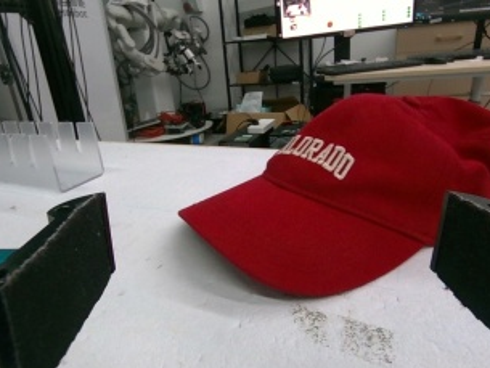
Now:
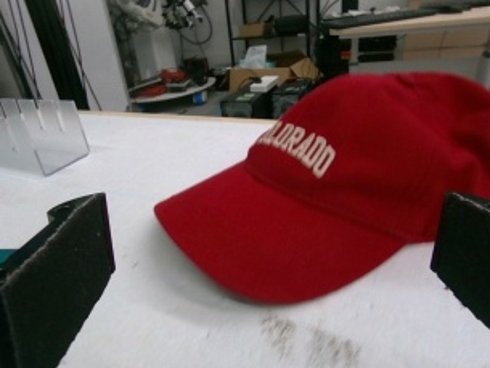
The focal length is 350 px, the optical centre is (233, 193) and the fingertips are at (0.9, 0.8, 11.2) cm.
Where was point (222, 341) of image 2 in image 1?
[255, 330]
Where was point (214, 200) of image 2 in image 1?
[239, 202]
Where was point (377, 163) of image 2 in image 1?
[394, 168]
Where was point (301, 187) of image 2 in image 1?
[322, 190]
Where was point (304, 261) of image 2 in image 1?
[330, 256]
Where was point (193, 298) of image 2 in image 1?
[221, 293]
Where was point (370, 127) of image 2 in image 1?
[385, 136]
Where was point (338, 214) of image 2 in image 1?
[358, 216]
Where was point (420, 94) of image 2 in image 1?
[425, 113]
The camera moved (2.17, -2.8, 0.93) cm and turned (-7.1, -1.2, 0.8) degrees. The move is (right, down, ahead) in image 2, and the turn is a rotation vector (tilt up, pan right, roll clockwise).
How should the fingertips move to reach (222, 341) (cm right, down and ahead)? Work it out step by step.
Same point in image 1: (255, 330)
Lens distortion: small
With the camera's turn undone = (255, 330) rotated by (7.1, 1.2, -0.8) degrees = (263, 282)
Disparity in y = 282 - 341 = -59 px
Pixels from centre = 282 - 193 = 89 px
Depth = (focal length * move down - pixels from centre * move ahead) / disparity = (350 * (-2.8) - 89 * 0.93) / (-59) = (-980 - 82.77) / (-59) = -1062.77 / (-59) = 18.0 cm
Right of the camera = (x - centre x) * depth / focal length = (222 - 233) * 18.0 / 350 = -0.6 cm
Down from the camera = (y - centre y) * depth / focal length = (341 - 193) * 18.0 / 350 = 7.6 cm
Offset = (right, down, depth) - fingertips = (-0.6, 7.6, 18.0) - (0.9, 0.8, 11.2) = (-1.5, 6.8, 6.8) cm
Between the fingers? no
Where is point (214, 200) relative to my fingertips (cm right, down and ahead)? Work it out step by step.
Same point in image 1: (239, 202)
Lens distortion: small
With the camera's turn undone = (239, 202) rotated by (7.1, 1.2, -0.8) degrees = (246, 158)
Disparity in y = 158 - 200 = -42 px
Pixels from centre = 158 - 193 = -35 px
Depth = (focal length * move down - pixels from centre * move ahead) / disparity = (350 * (-2.8) - (-35) * 0.93) / (-42) = (-980 - (-32.55)) / (-42) = -947.45 / (-42) = 22.6 cm
Right of the camera = (x - centre x) * depth / focal length = (214 - 233) * 22.6 / 350 = -1.2 cm
Down from the camera = (y - centre y) * depth / focal length = (200 - 193) * 22.6 / 350 = 0.5 cm
Offset = (right, down, depth) - fingertips = (-1.2, 0.5, 22.6) - (0.9, 0.8, 11.2) = (-2.1, -0.3, 11.4) cm
Between the fingers? no
